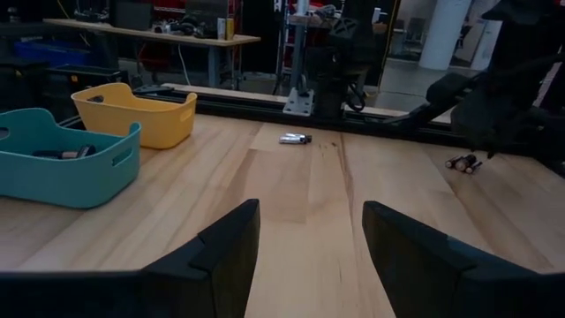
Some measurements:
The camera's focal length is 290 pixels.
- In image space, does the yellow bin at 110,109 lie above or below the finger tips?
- Above.
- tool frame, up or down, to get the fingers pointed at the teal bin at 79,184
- Down.
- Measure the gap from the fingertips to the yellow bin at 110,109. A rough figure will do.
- 14 in.
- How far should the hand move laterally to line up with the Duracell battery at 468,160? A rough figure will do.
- Right 11 in.
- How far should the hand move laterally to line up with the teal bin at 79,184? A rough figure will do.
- Left 8 in.
